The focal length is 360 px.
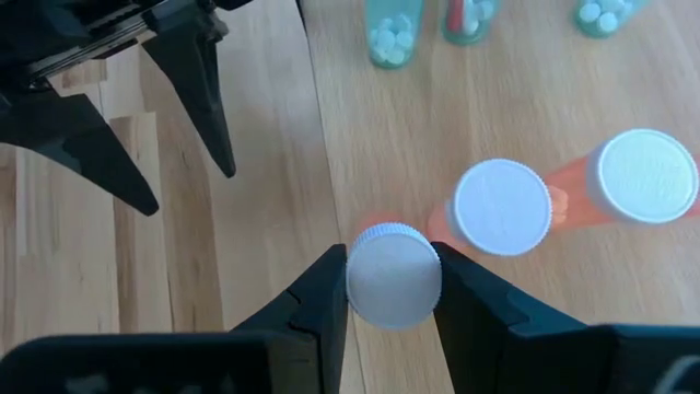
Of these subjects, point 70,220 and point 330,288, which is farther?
point 70,220

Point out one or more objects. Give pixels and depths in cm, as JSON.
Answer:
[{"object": "white-capped pink bottle", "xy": [395, 277], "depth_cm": 9.2}]

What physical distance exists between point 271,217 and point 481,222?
0.787 feet

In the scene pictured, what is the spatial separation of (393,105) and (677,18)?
0.142 m

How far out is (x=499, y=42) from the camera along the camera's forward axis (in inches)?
6.65

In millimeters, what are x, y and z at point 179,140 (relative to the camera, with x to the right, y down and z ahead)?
(-161, -52, 322)

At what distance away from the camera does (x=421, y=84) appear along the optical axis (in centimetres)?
16.7

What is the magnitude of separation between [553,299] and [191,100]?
0.626 feet

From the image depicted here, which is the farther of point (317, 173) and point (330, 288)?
point (317, 173)

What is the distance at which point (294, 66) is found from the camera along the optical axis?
1.086 feet

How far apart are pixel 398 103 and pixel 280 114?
0.605 feet

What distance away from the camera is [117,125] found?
1.070 feet

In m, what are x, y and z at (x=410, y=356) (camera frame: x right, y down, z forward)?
(0.022, 0.066, 0.147)

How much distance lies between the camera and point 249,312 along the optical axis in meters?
0.295

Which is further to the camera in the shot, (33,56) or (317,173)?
(317,173)

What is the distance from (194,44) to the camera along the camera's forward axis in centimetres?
16.4

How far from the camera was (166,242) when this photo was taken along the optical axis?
306 mm

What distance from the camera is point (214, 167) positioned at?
1.039 feet
